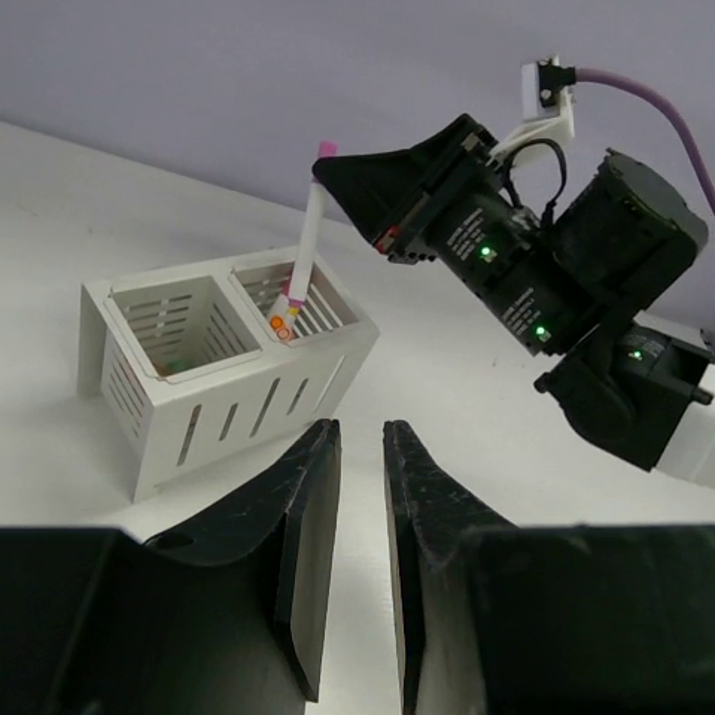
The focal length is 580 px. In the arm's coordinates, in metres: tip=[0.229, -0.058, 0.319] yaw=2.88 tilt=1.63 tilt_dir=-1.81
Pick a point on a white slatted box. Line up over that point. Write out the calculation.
White slatted box: at (250, 388)
Where the gripper would land: (182, 706)
Error right in the picture ~ -0.007 m (as if seen from straight overhead; perspective puts the point's pixel right of the landing spot)
Error up in the picture ~ 0.174 m
Picture right, in the arm's axes = (cos(yaw), sin(yaw)) = (cos(2.88), sin(2.88)) = (-0.966, 0.259)
Picture up, in the arm's axes = (-sin(yaw), cos(yaw)) = (-0.259, -0.966)
Move = error right * picture right + error up * picture up = -0.007 * (-0.966, 0.259) + 0.174 * (-0.259, -0.966) = (-0.038, -0.170) m
Target = tip + move = (0.229, -0.058) + (-0.038, -0.170) = (0.191, -0.228) m
Distance to move = sqrt((-0.038)**2 + (-0.170)**2) = 0.174 m
Lined up before the move (within 0.02 m)? 0.174 >= 0.02, so no
